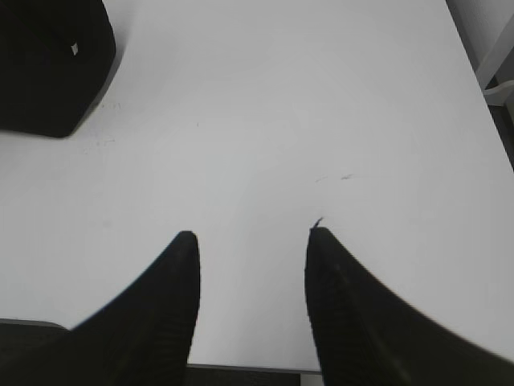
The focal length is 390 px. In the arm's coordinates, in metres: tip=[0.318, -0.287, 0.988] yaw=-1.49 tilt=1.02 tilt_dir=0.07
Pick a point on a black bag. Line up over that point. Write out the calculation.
Black bag: at (58, 46)
Spot straight below the gripper: (247, 371)
Offset right in the picture ~ -0.186 m
Offset up in the picture ~ 0.288 m
Picture right, in the arm's axes = (cos(yaw), sin(yaw)) = (cos(-1.49), sin(-1.49)) = (0.081, -0.997)
Picture up, in the arm's axes = (-sin(yaw), cos(yaw)) = (0.997, 0.081)
Move = offset right * picture right + offset up * picture up = -0.186 * (0.081, -0.997) + 0.288 * (0.997, 0.081) = (0.272, 0.209) m
Goal = tip + move = (0.318, -0.287) + (0.272, 0.209) = (0.590, -0.078) m
Distance to move = sqrt(0.272**2 + 0.209**2) = 0.343 m
Lined up already (within 0.02 m)? 0.343 >= 0.02, so no
